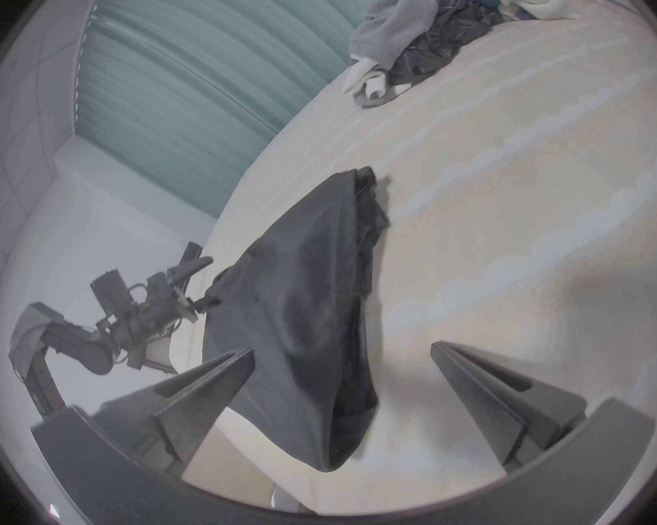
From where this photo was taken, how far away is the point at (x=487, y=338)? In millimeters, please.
69 mm.
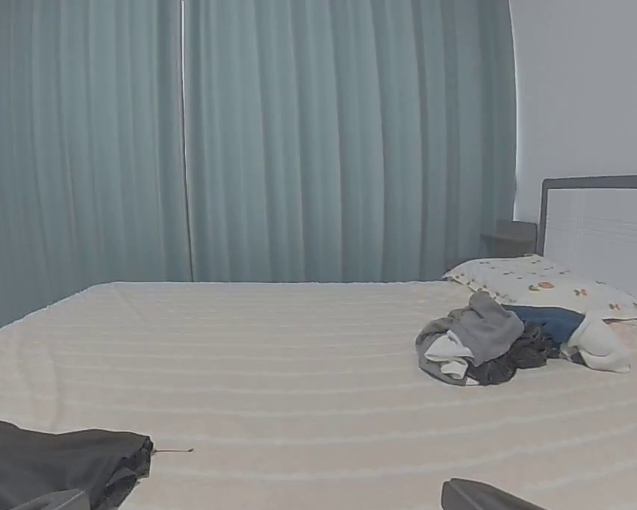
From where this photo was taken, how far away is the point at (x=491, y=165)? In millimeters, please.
1948 mm.
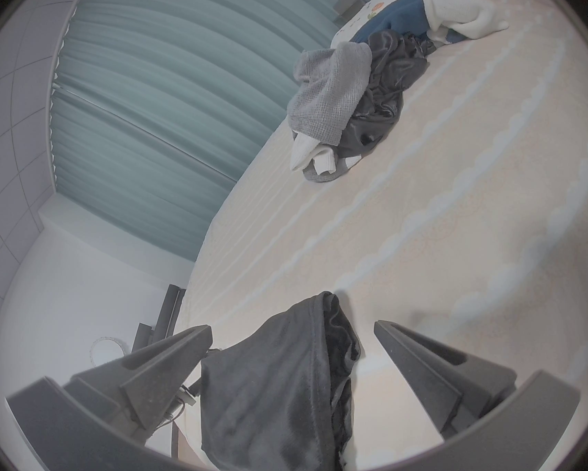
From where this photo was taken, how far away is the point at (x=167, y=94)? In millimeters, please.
982 mm.
